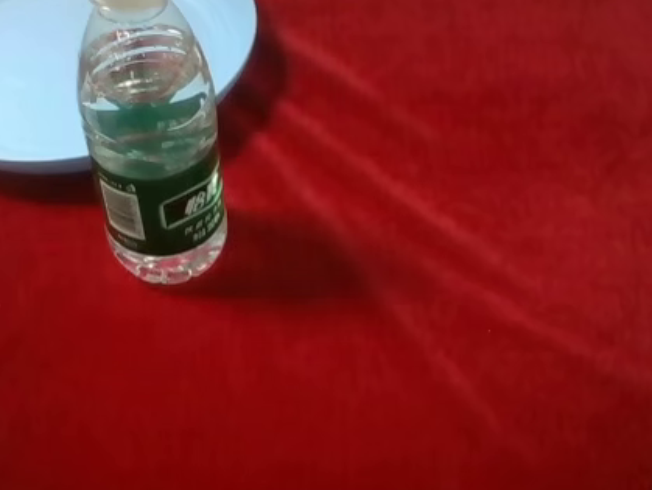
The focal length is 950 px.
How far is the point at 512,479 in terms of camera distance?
0.409 metres

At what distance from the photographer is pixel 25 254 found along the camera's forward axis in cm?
48.3

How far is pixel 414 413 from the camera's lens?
0.428 metres

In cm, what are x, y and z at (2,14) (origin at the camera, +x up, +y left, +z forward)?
(14.9, 20.9, 60.2)

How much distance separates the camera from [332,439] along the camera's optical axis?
1.376 feet

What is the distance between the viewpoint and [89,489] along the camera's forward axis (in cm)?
40.3

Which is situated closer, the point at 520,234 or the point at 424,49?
the point at 520,234

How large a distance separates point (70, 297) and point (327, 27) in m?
0.251

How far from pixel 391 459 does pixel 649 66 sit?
306 millimetres

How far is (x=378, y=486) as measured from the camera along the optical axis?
0.406 m

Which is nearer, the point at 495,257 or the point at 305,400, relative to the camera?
the point at 305,400

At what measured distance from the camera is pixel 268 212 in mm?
503

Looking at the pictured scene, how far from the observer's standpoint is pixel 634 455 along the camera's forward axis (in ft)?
1.367

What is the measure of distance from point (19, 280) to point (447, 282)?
21.5 centimetres

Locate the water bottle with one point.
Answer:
(150, 114)

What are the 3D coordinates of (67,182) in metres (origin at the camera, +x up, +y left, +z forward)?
(0.034, 0.143, 0.516)

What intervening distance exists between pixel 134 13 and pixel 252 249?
158mm

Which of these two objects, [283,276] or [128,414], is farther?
[283,276]
